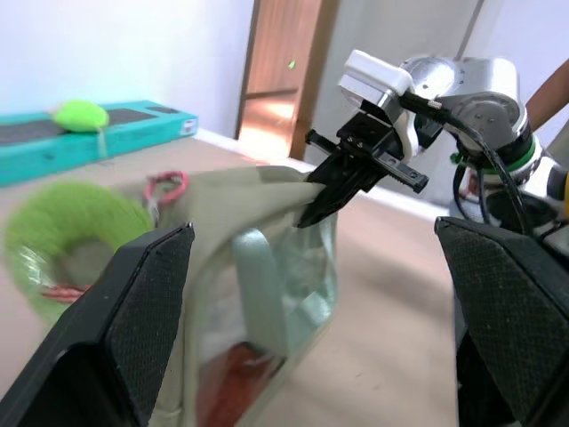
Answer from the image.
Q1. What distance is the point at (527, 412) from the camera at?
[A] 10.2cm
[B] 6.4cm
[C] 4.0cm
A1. B

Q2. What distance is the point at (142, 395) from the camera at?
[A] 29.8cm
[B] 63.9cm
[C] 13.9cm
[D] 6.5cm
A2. D

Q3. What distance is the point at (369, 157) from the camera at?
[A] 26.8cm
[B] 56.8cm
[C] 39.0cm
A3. A

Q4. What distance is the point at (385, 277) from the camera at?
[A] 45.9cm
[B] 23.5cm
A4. A

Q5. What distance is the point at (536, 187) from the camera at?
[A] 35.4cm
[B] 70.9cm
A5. A

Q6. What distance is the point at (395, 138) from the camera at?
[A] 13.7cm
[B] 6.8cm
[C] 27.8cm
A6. C

